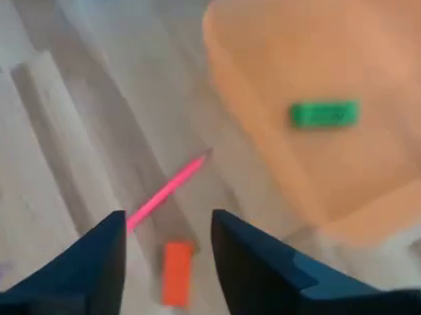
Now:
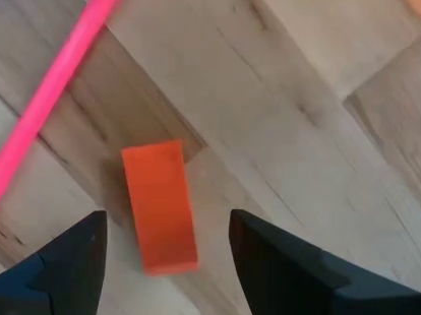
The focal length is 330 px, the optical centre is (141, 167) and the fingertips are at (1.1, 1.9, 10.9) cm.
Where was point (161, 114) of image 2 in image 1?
[185, 230]
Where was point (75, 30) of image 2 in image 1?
[162, 190]
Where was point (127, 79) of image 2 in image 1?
[175, 214]
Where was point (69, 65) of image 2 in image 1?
[154, 203]
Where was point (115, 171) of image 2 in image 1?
[161, 252]
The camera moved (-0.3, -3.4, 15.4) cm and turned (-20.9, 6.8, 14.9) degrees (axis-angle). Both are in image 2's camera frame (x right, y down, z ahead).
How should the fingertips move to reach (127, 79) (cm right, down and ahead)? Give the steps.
In image 1: (175, 214)
Lens distortion: small
Without the rotation = (175, 214) rotated by (20.9, -6.8, -14.9) degrees = (131, 88)
Shift in y = 88 - 79 = 9 px, too small to triangulate
Depth by eye ≈ 11.3 cm
Right of the camera = (x - centre x) · depth / focal length = (127 - 141) · 11.3 / 330 = -0.5 cm
Down from the camera = (y - centre y) · depth / focal length = (79 - 167) · 11.3 / 330 = -3.0 cm
Offset = (right, down, depth) - fingertips = (-0.5, -3.0, 11.3) - (1.1, 1.9, 10.9) = (-1.6, -4.9, 0.4) cm
Between the fingers? no
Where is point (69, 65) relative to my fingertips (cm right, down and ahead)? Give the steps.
In image 1: (154, 203)
Lens distortion: small
Without the rotation = (154, 203) rotated by (20.9, -6.8, -14.9) degrees = (108, 82)
Shift in x = 108 - 69 = 39 px
Pixels from centre = 108 - 141 = -33 px
Depth = (focal length · move right - pixels from centre · move ahead) / shift = (330 · (-0.3) - (-33) · 15.4) / 39 = (-99 - (-508.2)) / 39 = 409.2 / 39 = 10.5 cm
Right of the camera = (x - centre x) · depth / focal length = (69 - 141) · 10.5 / 330 = -2.3 cm
Down from the camera = (y - centre y) · depth / focal length = (65 - 167) · 10.5 / 330 = -3.2 cm
Offset = (right, down, depth) - fingertips = (-2.3, -3.2, 10.5) - (1.1, 1.9, 10.9) = (-3.4, -5.1, -0.4) cm
Between the fingers? no
